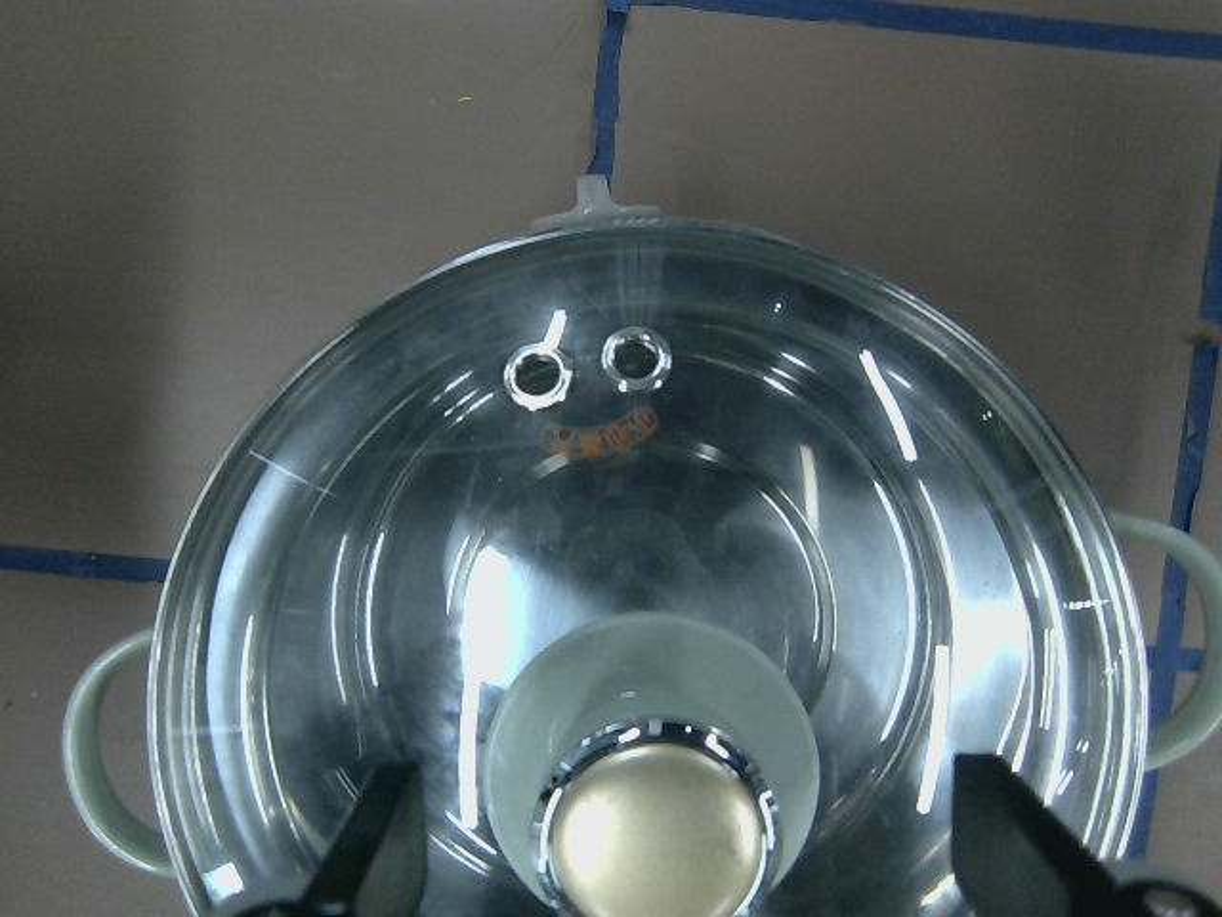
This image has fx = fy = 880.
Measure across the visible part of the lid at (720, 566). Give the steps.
Actual size ~ 22.8 cm
Edges: (172, 566), (1121, 566)
Size in pixels = 1121 - 172 = 949 px
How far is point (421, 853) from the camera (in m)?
0.144
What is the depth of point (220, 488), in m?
0.211
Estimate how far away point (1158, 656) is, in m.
0.350
